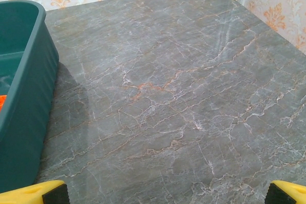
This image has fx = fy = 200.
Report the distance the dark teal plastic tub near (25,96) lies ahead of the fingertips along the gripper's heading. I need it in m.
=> 0.079 m
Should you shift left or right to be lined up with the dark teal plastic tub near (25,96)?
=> left
